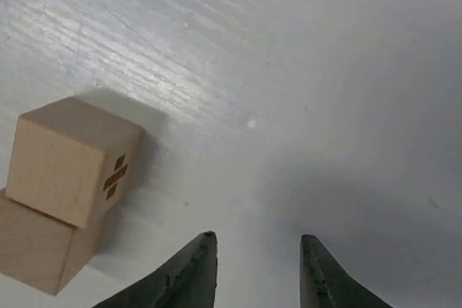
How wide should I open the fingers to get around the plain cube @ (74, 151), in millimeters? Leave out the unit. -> 39
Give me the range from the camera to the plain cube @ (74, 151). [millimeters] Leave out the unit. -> 147
